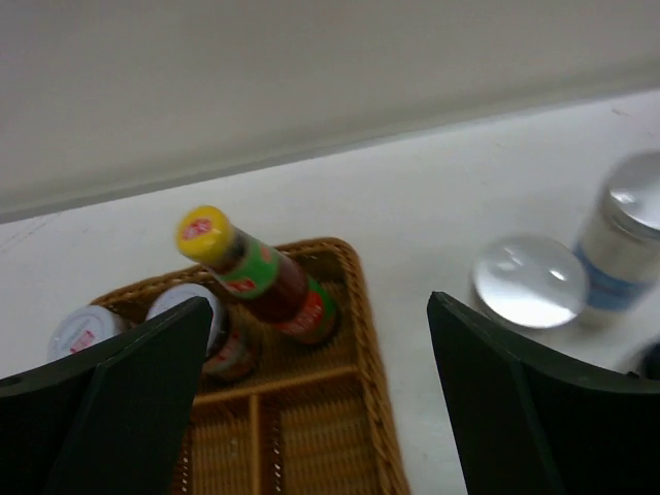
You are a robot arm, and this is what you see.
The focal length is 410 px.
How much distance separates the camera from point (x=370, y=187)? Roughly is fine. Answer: 47 centimeters.
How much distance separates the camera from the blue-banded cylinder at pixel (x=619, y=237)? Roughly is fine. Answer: 24 centimeters.
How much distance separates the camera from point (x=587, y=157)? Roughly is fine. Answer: 42 centimeters.
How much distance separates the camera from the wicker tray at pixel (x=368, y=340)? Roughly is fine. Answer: 31 centimeters.
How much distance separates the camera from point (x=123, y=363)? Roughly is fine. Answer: 9 centimeters.
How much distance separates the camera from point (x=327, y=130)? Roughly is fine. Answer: 53 centimeters.
